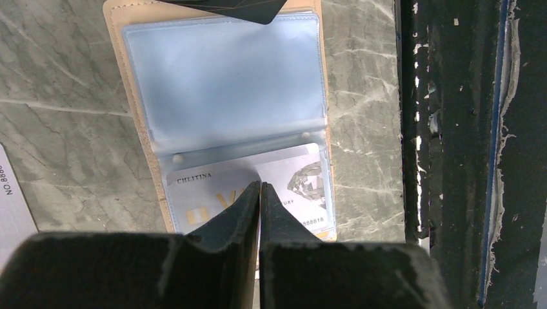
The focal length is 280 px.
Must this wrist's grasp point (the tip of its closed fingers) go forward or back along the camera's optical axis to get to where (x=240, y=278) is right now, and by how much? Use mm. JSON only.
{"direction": "back", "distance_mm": 77}

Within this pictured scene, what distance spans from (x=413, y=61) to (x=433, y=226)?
125mm

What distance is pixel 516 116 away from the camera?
192mm

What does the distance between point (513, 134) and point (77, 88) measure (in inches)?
10.78

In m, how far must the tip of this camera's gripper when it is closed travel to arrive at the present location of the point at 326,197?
0.044

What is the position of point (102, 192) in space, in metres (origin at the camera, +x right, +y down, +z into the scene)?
(-0.093, 0.020, 0.151)

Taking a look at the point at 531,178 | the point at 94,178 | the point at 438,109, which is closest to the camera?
the point at 94,178

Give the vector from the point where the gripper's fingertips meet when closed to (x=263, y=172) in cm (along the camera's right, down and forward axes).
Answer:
(0.1, -0.8, 0.7)

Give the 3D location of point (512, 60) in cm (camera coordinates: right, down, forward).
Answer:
(15.6, -6.2, 17.9)

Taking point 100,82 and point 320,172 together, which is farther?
point 320,172

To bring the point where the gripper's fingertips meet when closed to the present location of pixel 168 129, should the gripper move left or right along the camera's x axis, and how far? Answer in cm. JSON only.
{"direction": "left", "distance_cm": 4.7}

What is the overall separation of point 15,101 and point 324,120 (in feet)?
0.507

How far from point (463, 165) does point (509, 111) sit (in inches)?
1.82

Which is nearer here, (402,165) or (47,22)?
(47,22)

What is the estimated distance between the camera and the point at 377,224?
0.200 metres

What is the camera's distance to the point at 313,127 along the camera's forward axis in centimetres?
16.1

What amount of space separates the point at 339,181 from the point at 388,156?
0.038 m

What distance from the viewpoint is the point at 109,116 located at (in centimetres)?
14.1

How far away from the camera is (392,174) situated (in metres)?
0.190

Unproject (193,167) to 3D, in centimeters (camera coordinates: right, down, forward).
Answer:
(-4.2, 0.6, 14.9)

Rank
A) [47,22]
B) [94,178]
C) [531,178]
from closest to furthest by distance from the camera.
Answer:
[47,22], [94,178], [531,178]

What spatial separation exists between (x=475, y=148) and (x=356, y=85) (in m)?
0.108

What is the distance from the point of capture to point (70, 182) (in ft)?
0.477

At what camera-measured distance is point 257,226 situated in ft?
0.385

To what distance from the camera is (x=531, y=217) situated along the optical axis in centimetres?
22.8

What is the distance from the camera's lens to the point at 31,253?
3.2cm

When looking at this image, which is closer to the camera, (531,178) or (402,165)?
(402,165)
